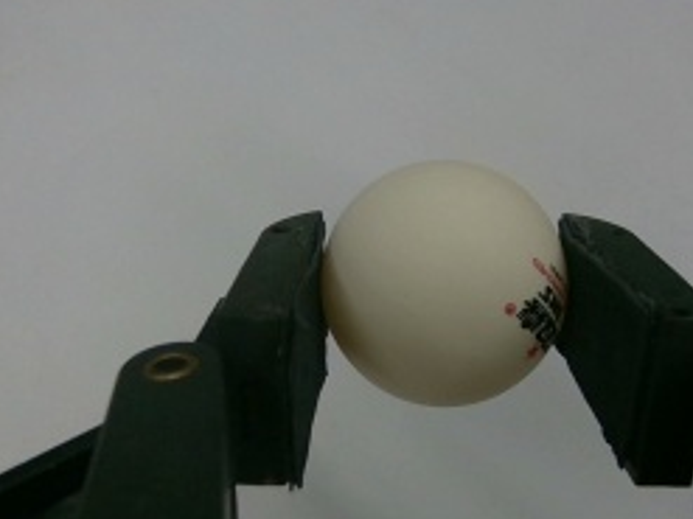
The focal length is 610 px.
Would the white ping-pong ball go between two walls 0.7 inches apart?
Nope.
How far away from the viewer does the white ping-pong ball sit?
Roughly 3.1 inches.
